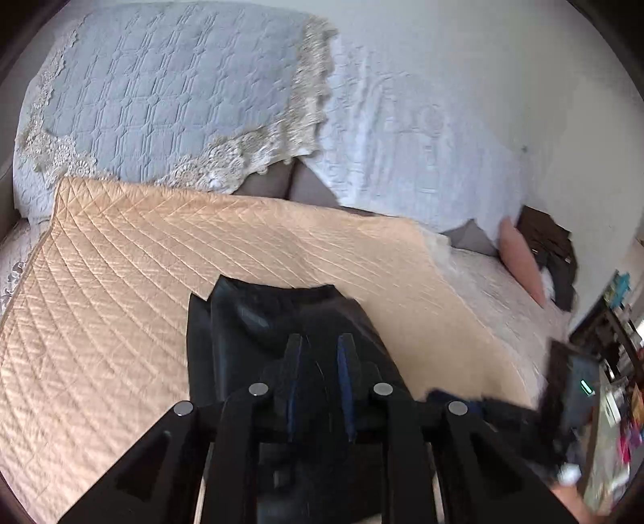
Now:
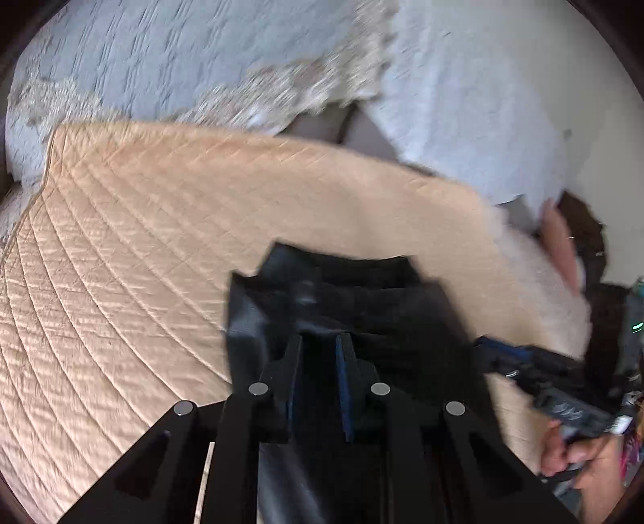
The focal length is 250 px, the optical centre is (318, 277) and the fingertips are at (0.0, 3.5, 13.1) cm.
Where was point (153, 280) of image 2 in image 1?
[140, 303]
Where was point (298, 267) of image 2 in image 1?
[235, 293]
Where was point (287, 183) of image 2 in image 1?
[240, 232]
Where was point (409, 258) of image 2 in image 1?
[337, 286]
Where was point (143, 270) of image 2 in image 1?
[134, 295]
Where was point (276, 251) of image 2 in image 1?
[220, 281]
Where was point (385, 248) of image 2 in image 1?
[321, 279]
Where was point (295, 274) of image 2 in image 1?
[234, 299]
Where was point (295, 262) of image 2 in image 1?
[233, 289]
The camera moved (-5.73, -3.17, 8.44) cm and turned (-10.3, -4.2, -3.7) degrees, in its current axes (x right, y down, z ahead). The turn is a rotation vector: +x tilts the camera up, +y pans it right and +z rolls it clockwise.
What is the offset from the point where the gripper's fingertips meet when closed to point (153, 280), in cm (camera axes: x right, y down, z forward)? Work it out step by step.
In image 1: (140, 303)
Lens distortion: too large to triangulate
Depth by eye ≈ 17.6 cm
Right of the camera ≈ -13.8 cm
Down from the camera ≈ 0.3 cm
Offset = (right, down, depth) - fingertips = (-13.8, 0.3, 17.6) - (0.0, 3.5, 13.1) = (-13.8, -3.2, 4.5) cm
Would closing now pinch that exact spot? no
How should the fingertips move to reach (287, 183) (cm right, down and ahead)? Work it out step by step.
In image 1: (240, 232)
Lens distortion: too large to triangulate
Depth by eye ≈ 33.2 cm
Right of the camera ≈ -4.3 cm
Down from the camera ≈ -13.3 cm
Offset = (right, down, depth) - fingertips = (-4.3, -13.3, 33.2) - (0.0, 3.5, 13.1) = (-4.3, -16.8, 20.1) cm
Would closing now pinch that exact spot? no
